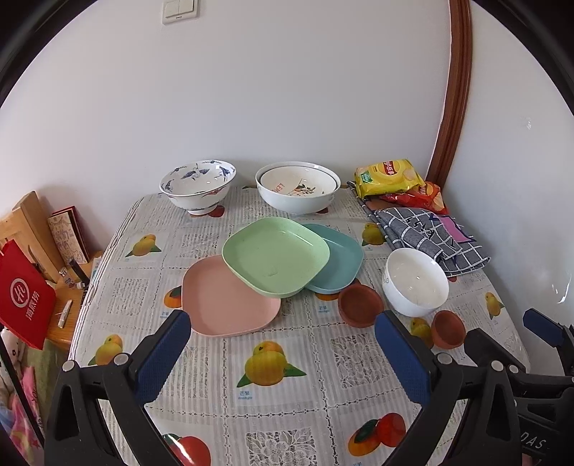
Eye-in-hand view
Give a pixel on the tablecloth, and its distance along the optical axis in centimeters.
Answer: (273, 358), 27 cm
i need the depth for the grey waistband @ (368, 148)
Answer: No grey waistband in view, so I can't say.
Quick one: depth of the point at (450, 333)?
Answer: Looking through the camera, the point at (450, 333) is about 27 cm away.
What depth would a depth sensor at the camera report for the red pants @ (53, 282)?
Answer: I can't see the red pants here.
